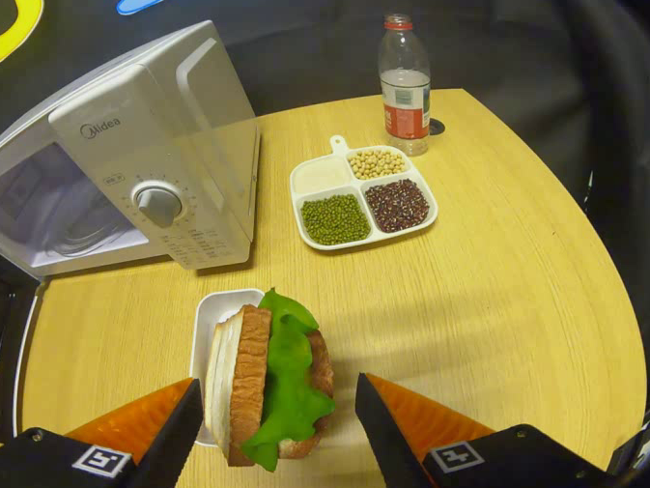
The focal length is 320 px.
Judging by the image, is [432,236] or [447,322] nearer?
[447,322]

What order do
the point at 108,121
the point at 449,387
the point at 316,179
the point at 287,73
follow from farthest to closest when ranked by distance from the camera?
the point at 287,73 → the point at 316,179 → the point at 449,387 → the point at 108,121

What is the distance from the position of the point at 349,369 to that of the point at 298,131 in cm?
40.8

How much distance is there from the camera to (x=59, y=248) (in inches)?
13.56

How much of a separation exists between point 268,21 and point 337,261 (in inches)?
18.09

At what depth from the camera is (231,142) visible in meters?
0.308

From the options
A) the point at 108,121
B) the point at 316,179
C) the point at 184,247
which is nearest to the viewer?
the point at 108,121

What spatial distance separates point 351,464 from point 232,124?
0.406m

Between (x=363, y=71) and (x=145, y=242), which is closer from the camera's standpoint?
(x=145, y=242)

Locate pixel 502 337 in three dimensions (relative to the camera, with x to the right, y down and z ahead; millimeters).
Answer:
(167, 93, 237)

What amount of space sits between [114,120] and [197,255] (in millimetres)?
177

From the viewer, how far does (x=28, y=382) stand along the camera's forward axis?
0.249 metres

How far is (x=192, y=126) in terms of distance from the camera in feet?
0.703

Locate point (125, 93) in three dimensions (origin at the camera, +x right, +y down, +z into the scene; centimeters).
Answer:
(-11.6, -10.7, 13.7)

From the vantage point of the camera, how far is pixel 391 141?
1.302ft

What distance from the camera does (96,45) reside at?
1.087 ft

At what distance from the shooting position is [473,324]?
0.822ft

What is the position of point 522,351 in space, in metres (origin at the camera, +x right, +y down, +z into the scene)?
(0.187, 0.106, 0.225)

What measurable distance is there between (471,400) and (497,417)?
1.36 inches

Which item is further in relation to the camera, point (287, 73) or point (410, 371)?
point (287, 73)

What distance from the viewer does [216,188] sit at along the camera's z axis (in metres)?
0.251

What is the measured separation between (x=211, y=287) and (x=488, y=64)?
67.1 centimetres

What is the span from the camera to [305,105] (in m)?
0.527
